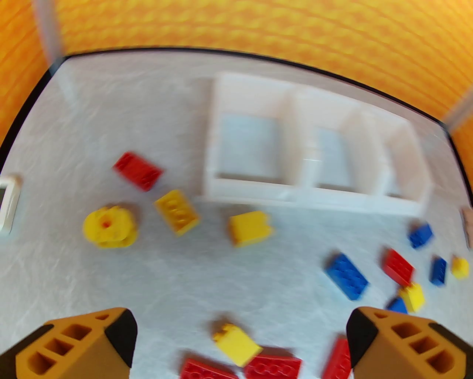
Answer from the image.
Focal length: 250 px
(1) If the photo is flipped horizontally, on which side of the yellow lego @ (178,212) would the long red lego @ (265,366) appear: left or right?
Solution: Left.
(2) If this image were rotated a full 360 degrees, on which side of the yellow lego @ (178,212) would the long red lego @ (265,366) be, right or left?
Solution: Right.
